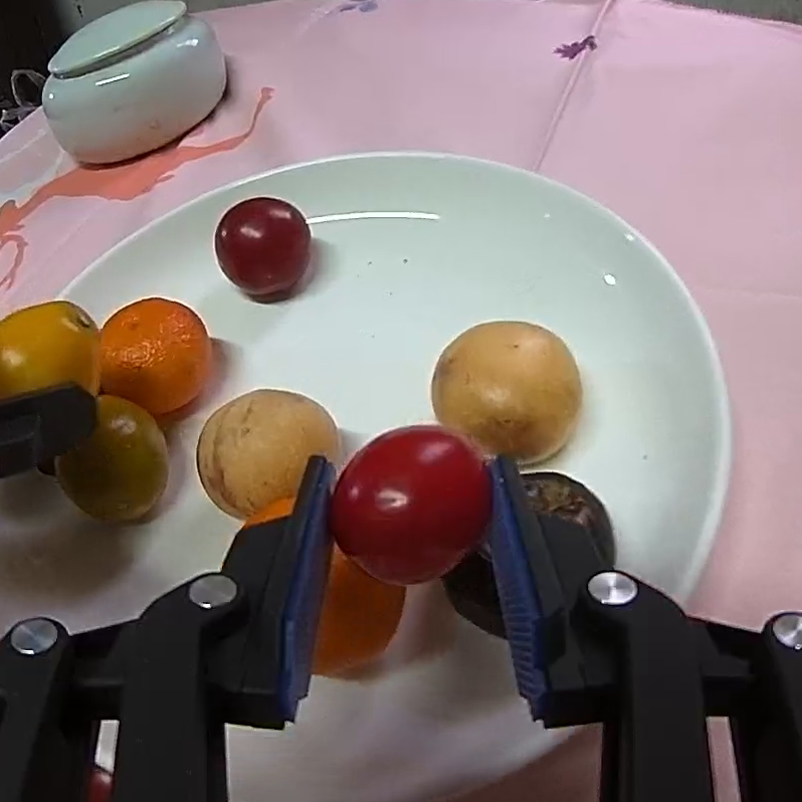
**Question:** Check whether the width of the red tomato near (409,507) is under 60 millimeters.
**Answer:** Yes

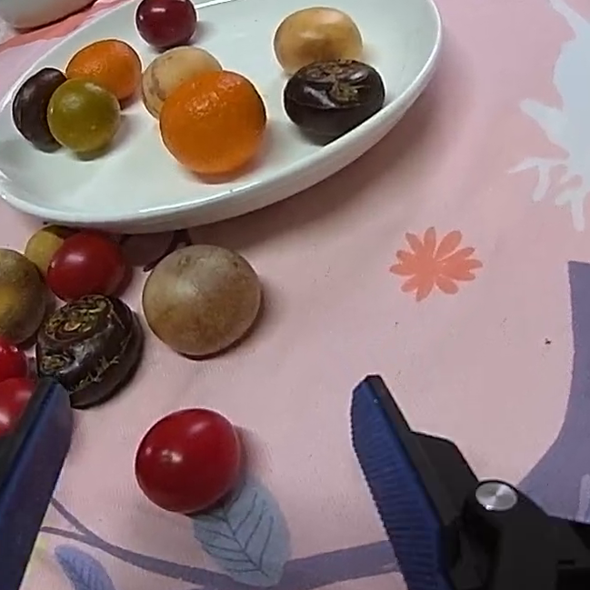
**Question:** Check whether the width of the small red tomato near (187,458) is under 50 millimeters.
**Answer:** Yes

